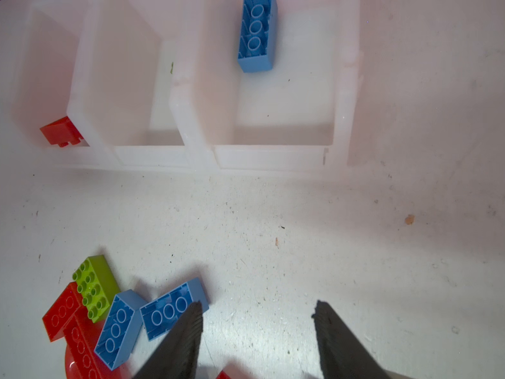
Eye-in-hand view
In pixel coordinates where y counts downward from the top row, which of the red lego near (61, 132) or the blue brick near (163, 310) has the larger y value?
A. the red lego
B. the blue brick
B. the blue brick
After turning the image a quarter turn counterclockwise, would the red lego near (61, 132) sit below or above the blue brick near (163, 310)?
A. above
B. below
B. below
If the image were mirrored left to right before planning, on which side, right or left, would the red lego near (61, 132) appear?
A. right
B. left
A. right
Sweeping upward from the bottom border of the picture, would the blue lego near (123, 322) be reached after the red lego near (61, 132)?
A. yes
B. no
B. no
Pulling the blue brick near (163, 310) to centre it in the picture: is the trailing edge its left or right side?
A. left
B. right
A. left
